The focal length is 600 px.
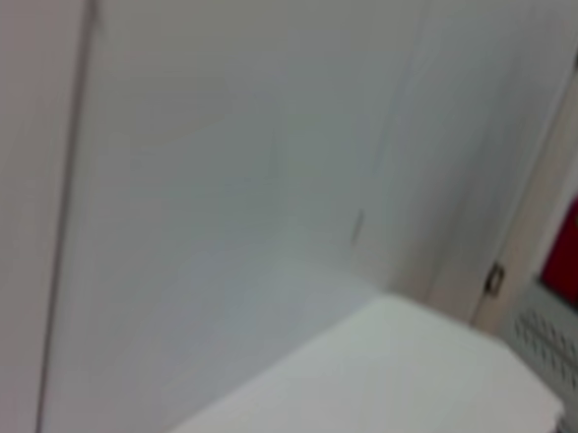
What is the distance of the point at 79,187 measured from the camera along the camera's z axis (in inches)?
12.94

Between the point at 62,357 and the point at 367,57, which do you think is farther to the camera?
the point at 367,57

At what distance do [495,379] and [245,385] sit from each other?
11.37 inches

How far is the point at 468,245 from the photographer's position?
3.441ft

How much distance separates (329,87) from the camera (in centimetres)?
49.9

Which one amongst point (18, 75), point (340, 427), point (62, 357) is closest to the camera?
point (18, 75)

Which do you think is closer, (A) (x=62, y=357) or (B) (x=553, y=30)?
(A) (x=62, y=357)

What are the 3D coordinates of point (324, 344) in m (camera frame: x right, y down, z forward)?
(0.039, 0.142, 0.659)

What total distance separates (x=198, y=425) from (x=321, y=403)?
0.121 metres

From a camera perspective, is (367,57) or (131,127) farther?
(367,57)

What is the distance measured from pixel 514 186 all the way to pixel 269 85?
860 mm

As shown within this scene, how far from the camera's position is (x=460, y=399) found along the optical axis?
0.616m

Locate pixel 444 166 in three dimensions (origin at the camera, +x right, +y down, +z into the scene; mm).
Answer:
(207, -66, 807)

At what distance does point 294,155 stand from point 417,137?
24.7 centimetres

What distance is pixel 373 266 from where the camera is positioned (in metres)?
0.740

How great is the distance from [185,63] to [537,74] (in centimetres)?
79.6

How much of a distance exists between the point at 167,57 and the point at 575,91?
0.960 metres

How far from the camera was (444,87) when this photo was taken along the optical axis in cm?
70.2

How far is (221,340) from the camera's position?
51.2cm

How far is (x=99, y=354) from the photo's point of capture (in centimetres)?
39.1

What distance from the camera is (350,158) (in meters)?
0.579

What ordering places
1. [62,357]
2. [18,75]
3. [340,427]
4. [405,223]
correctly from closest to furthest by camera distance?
[18,75]
[62,357]
[340,427]
[405,223]

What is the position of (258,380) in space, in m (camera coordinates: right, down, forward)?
(-0.029, 0.157, 0.573)
